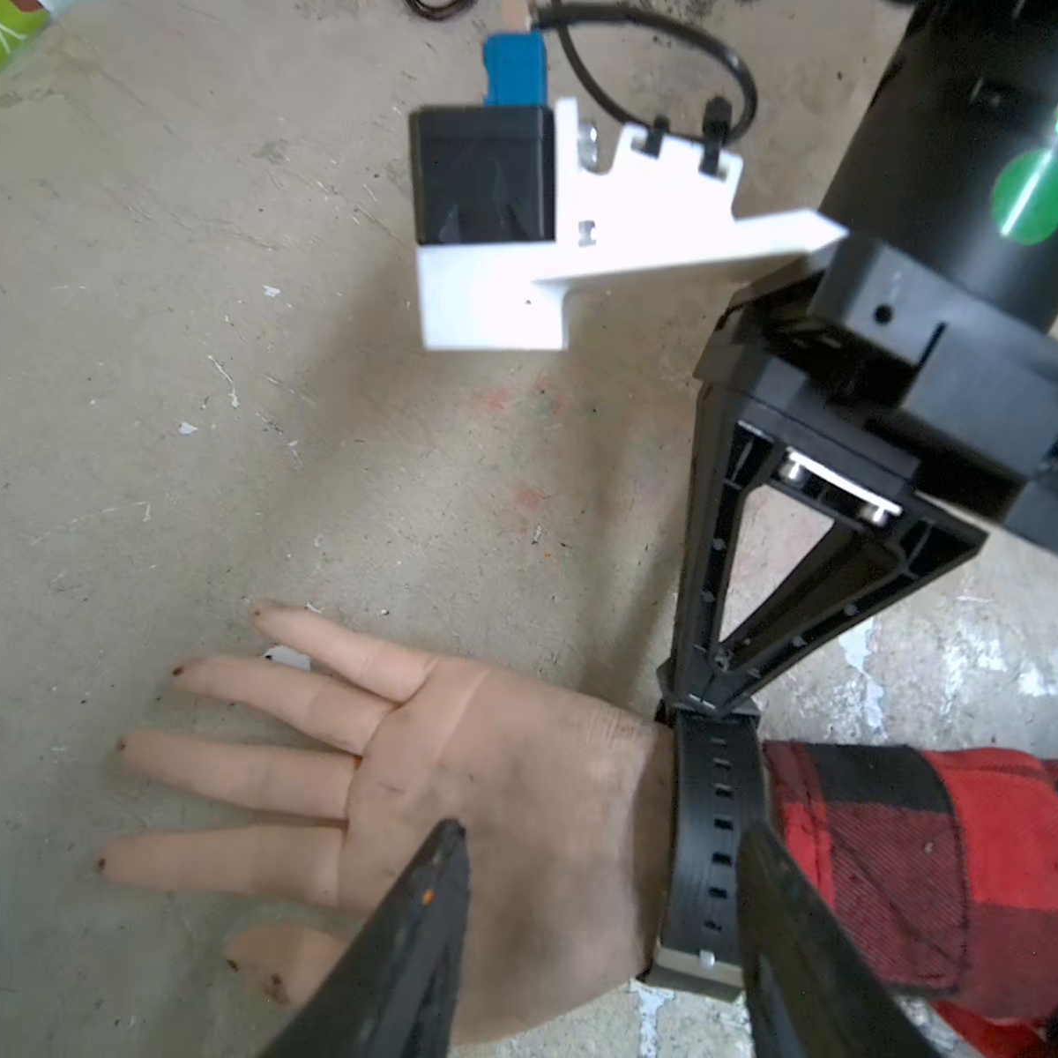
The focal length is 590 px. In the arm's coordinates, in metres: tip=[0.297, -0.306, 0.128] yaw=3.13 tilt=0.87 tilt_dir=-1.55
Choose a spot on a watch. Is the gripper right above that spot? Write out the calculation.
Watch: at (718, 823)
Spot straight below the gripper: (619, 829)
Gap right in the image ≈ 0.024 m
Gap up in the image ≈ 0.001 m
Image right, in the arm's axes = (cos(yaw), sin(yaw)) = (cos(3.13), sin(3.13)) = (-1.000, 0.012)
Image up, in the arm's axes = (-sin(yaw), cos(yaw)) = (-0.012, -1.000)
Move = gap right · image right + gap up · image up = 0.024 · (-1.000, 0.012) + 0.001 · (-0.012, -1.000) = (-0.024, -0.001) m
Goal = tip + move = (0.297, -0.306) + (-0.024, -0.001) = (0.273, -0.307) m
Length of the move = √((-0.024)² + (-0.001)²) = 0.024 m
Lined up (within 0.02 m)? 0.024 ≥ 0.02, so no
